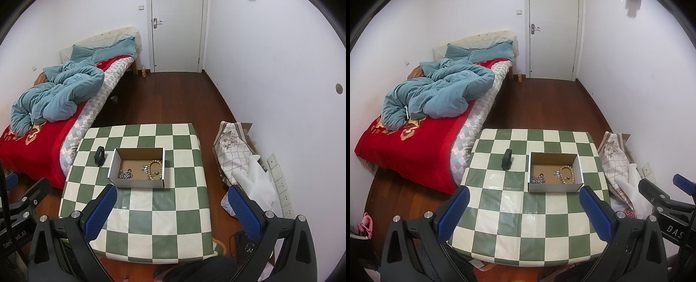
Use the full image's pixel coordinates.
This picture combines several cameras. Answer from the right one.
Based on this photo, what's the distance between the black watch @ <506, 160> and the white door @ <553, 39>? 221.7 cm
What's the camera's distance to the black watch @ <506, 160>? 48.0 cm
So how far away from us is point <558, 110> in this picture? 154.6 cm
In this picture, how far from the camera is the bed @ <415, 135>? 57.8 cm
How far are the open cardboard box @ <555, 189> and the bed @ <415, 135> from each other? 78.9 cm
Estimate how far point <601, 112> lies from point <566, 36> in the physical scene. 142.8 cm
